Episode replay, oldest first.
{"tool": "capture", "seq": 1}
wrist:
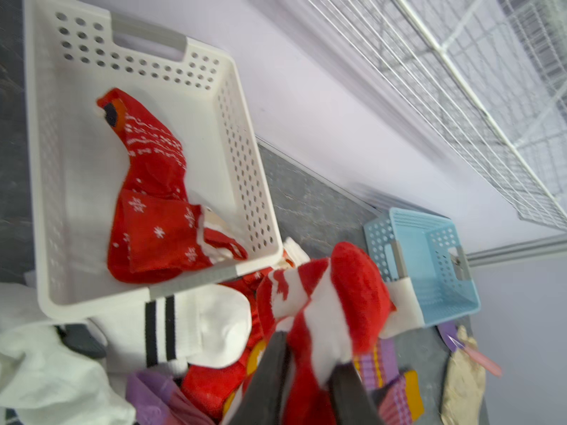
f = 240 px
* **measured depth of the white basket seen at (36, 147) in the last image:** 8.1 inches
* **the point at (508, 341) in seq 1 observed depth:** 24.1 inches
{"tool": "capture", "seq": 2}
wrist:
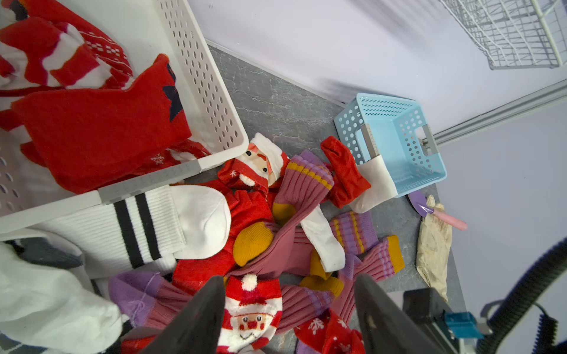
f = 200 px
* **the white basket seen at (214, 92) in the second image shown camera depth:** 10.1 inches
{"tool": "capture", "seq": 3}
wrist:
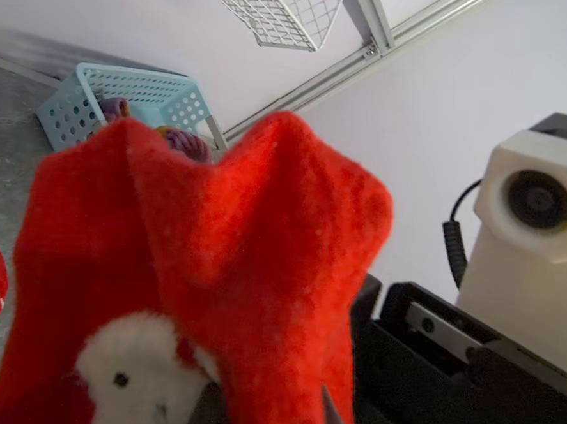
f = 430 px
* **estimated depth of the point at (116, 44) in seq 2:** 10.0 inches
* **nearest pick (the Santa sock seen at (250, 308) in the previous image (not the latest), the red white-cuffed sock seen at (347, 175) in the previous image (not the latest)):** the Santa sock
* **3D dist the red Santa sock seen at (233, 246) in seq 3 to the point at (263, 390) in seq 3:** 0.9 inches
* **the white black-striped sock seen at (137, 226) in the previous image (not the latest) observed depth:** 8.4 inches
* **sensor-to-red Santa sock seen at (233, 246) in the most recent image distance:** 3.2 inches
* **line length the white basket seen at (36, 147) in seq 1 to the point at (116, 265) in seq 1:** 4.7 inches
